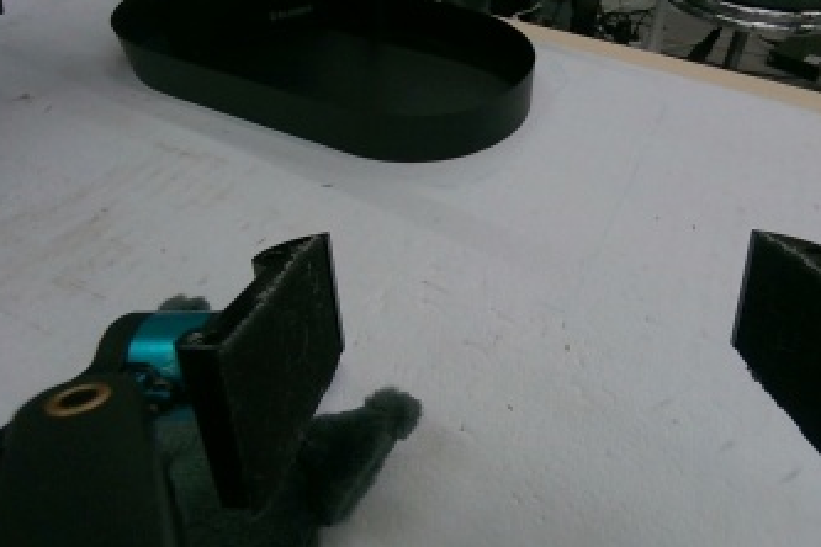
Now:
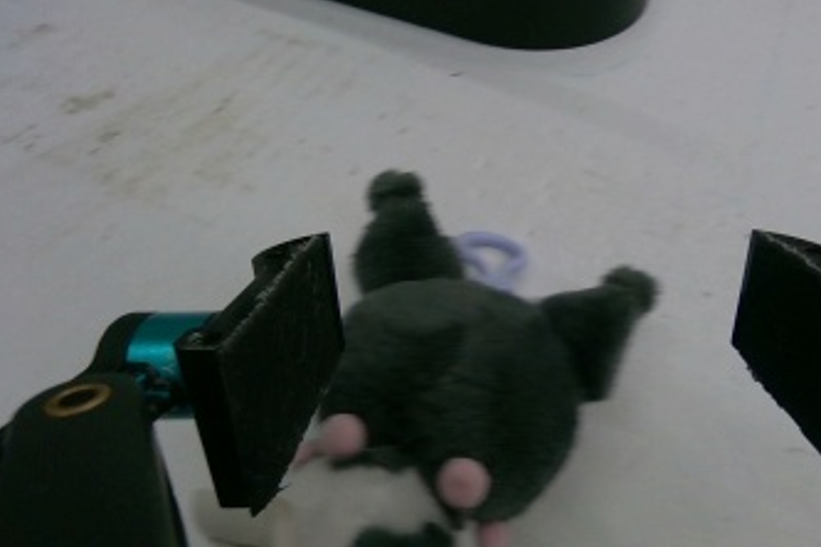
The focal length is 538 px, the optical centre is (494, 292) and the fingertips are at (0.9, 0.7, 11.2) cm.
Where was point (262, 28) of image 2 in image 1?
[160, 140]
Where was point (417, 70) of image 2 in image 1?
[292, 181]
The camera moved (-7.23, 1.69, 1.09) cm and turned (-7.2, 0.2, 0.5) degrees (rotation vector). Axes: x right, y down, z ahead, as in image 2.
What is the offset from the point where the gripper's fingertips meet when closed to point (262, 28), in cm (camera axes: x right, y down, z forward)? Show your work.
Match in image 1: (160, 140)
Lens distortion: small
Corrected for the turn = (160, 140) rotated by (7.2, -0.2, -0.5) degrees = (141, 67)
Disparity in x = 141 - 262 = -121 px
Pixels from centre = 141 - 494 = -353 px
Depth = (focal length × move right - pixels from centre × move ahead) / disparity = (538 × (-7.23) - (-353) × 1.09) / (-121) = (-3889.74 - (-384.77)) / (-121) = -3504.97 / (-121) = 29.0 cm
Right of the camera ≈ -12.6 cm
Down from the camera ≈ -14.4 cm
Offset = (right, down, depth) - fingertips = (-12.6, -14.4, 29.0) - (0.9, 0.7, 11.2) = (-13.5, -15.1, 17.8) cm
Between the fingers? no
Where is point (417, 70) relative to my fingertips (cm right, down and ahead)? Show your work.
Match in image 1: (292, 181)
Lens distortion: small
Corrected for the turn = (292, 181) rotated by (7.2, -0.2, -0.5) degrees = (281, 110)
Disparity in x = 281 - 417 = -136 px
Pixels from centre = 281 - 494 = -213 px
Depth = (focal length × move right - pixels from centre × move ahead) / disparity = (538 × (-7.23) - (-213) × 1.09) / (-136) = (-3889.74 - (-232.17)) / (-136) = -3657.57 / (-136) = 26.9 cm
Right of the camera = (x - centre x) × depth / focal length = (417 - 494) × 26.9 / 538 = -3.8 cm
Down from the camera = (y - centre y) × depth / focal length = (70 - 292) × 26.9 / 538 = -11.1 cm
Offset = (right, down, depth) - fingertips = (-3.8, -11.1, 26.9) - (0.9, 0.7, 11.2) = (-4.7, -11.8, 15.7) cm
Between the fingers? no
